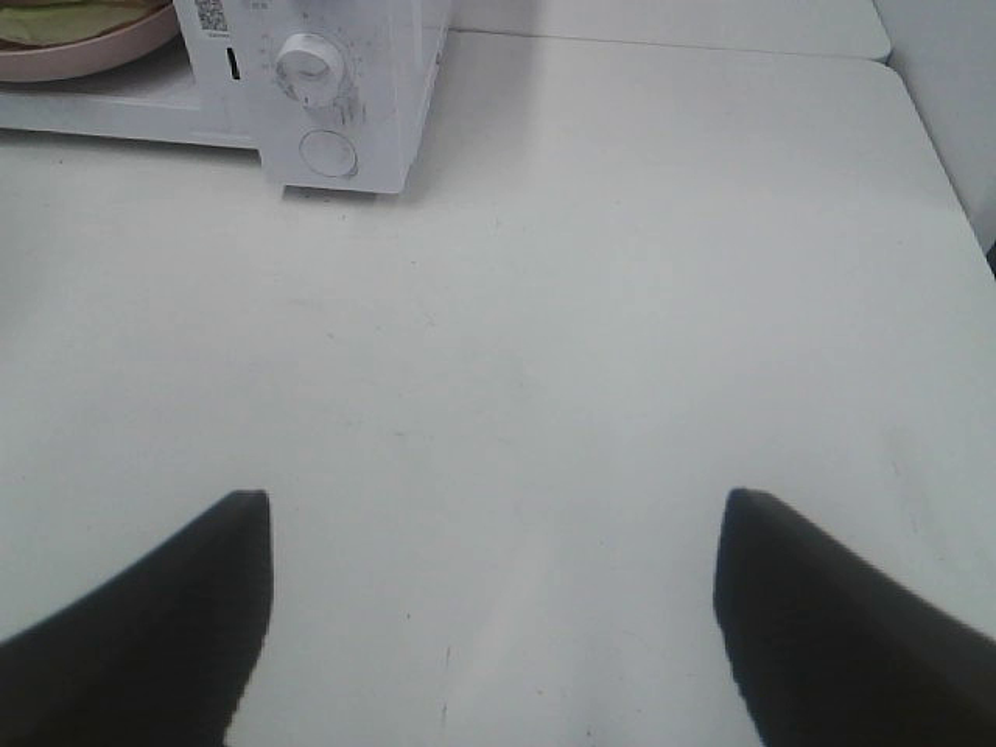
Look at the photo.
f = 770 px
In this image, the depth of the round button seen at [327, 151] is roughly 49.7 centimeters.
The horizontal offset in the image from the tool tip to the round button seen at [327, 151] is 10.1 centimeters to the left.
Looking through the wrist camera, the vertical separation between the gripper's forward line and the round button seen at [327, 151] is 0.9 centimeters up.
